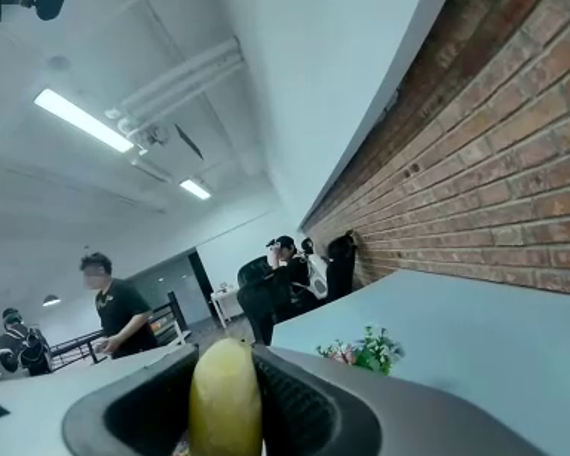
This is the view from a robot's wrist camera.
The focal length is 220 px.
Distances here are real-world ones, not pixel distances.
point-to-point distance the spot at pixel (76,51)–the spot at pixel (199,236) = 14.4ft
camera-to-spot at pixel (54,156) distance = 6.1ft
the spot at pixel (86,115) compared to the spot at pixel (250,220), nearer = the spot at pixel (86,115)
